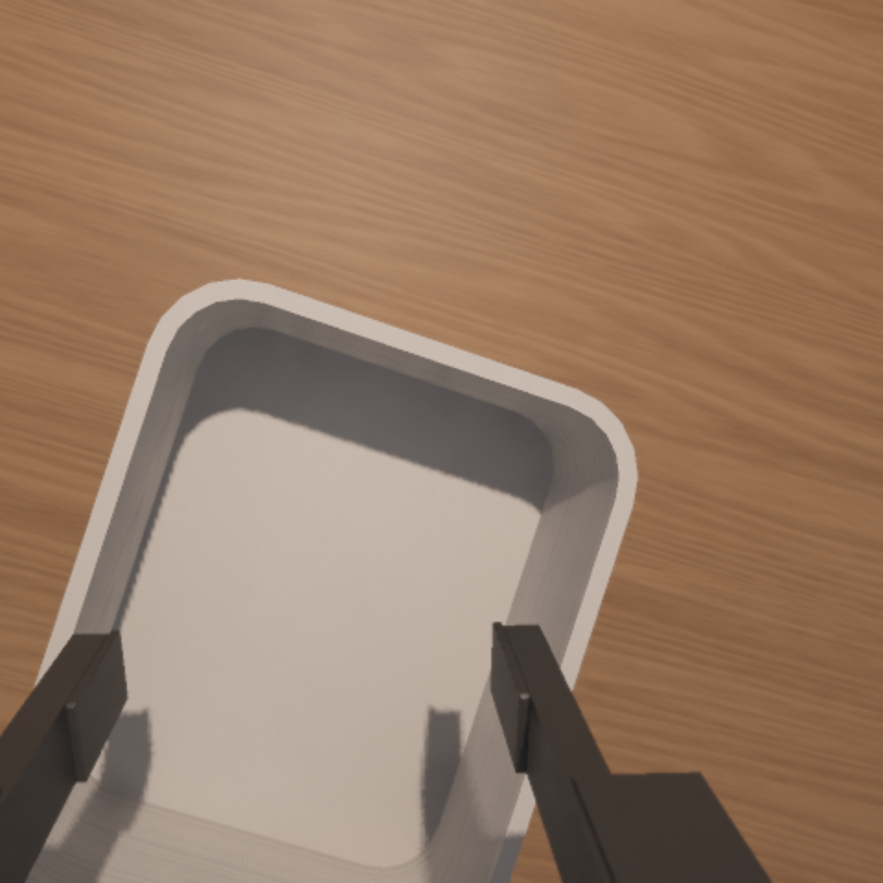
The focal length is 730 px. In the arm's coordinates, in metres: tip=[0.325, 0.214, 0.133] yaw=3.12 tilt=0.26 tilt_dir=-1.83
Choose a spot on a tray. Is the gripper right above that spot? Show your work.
Tray: pixel (326, 596)
Spot straight below the gripper: (308, 590)
Offset right in the image: about 0.004 m
Offset up in the image: about -0.002 m
Image right, in the arm's axes = (cos(yaw), sin(yaw)) = (cos(3.12), sin(3.12)) = (-1.000, 0.022)
Image up, in the arm's axes = (-sin(yaw), cos(yaw)) = (-0.022, -1.000)
Move = offset right * image right + offset up * image up = 0.004 * (-1.000, 0.022) + (-0.002) * (-0.022, -1.000) = (-0.004, 0.002) m
Goal = tip + move = (0.325, 0.214) + (-0.004, 0.002) = (0.321, 0.216) m
Length of the move = sqrt((-0.004)^2 + 0.002^2) = 0.004 m
Lined up (within 0.02 m)? 0.004 < 0.02, so yes
